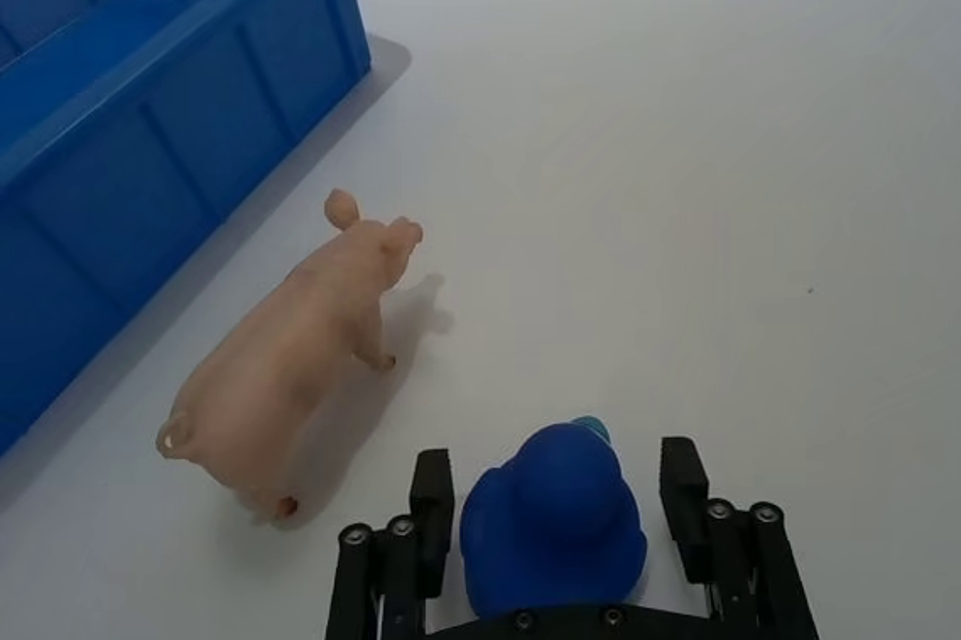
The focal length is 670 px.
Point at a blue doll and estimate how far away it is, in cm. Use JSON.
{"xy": [556, 531], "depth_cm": 15.4}
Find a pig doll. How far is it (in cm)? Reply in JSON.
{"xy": [277, 372], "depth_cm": 16.4}
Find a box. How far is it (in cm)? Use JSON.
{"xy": [184, 19], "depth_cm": 20.9}
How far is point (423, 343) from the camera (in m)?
0.222
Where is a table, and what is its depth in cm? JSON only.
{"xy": [760, 146], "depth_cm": 27.0}
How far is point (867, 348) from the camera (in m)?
0.215
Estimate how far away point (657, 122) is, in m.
0.281
